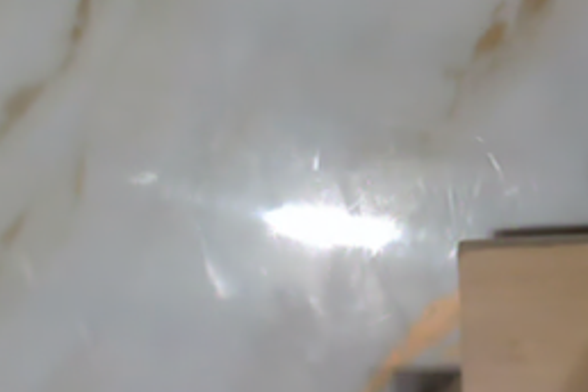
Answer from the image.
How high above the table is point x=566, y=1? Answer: Around 0.0 centimetres.
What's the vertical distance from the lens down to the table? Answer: Around 29.4 centimetres.
